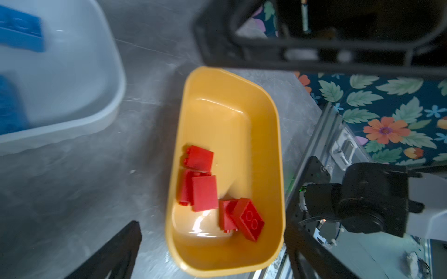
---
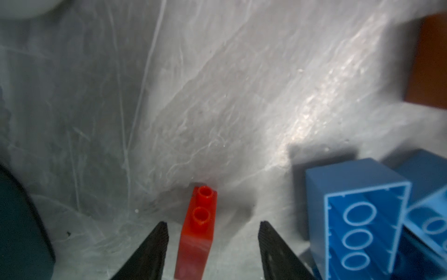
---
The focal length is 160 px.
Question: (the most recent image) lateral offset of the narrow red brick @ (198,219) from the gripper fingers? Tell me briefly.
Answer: Something like 0.9 centimetres to the left.

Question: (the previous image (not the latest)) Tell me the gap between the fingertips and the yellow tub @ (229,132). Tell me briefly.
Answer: About 20.8 centimetres straight-line.

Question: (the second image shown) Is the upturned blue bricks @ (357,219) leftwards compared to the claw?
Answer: No

